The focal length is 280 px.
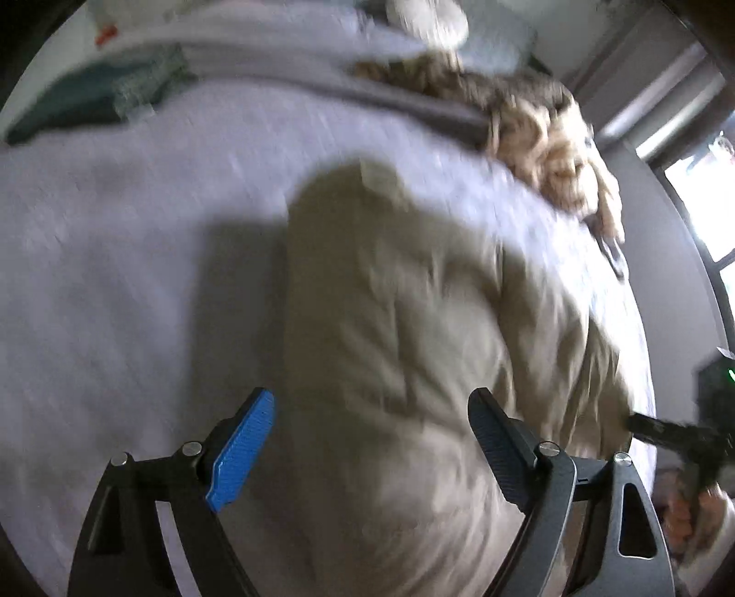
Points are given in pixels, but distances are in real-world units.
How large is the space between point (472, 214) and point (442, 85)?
0.269m

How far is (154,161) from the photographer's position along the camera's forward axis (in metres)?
0.208

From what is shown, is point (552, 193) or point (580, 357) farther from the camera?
point (552, 193)

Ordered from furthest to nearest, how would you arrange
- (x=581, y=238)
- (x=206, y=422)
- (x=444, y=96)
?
(x=581, y=238)
(x=444, y=96)
(x=206, y=422)

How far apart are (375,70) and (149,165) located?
458 millimetres

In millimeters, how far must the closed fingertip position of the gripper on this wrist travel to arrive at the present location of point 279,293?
122

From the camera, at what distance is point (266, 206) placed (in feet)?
0.797

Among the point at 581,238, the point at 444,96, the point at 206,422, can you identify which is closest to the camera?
the point at 206,422

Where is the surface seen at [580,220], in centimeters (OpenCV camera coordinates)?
(57.9, -25.6, 59.3)

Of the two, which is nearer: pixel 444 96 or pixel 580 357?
pixel 580 357

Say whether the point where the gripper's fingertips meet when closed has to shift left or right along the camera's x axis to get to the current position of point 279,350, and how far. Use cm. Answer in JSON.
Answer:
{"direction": "left", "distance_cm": 6.5}

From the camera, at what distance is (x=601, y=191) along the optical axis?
529mm

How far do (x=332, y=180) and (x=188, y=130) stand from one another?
0.243m

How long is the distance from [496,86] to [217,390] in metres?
0.633

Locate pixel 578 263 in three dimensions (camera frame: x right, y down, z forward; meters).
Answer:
(0.431, -0.104, 0.467)

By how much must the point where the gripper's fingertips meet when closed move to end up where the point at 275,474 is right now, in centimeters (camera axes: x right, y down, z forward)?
(-6.3, 7.3, 3.2)

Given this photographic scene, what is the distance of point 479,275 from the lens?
0.167m

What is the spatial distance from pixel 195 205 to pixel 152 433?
0.640ft

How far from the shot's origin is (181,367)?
0.535 feet

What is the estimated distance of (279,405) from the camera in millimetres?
183

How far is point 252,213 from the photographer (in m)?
0.233

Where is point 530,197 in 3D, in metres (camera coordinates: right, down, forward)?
(0.353, -0.257, 0.515)

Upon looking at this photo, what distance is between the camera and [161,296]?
0.172 meters

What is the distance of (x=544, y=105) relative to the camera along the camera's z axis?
0.404 meters

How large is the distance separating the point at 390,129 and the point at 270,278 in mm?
347

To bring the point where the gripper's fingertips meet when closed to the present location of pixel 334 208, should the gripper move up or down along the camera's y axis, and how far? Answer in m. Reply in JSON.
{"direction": "up", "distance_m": 0.105}
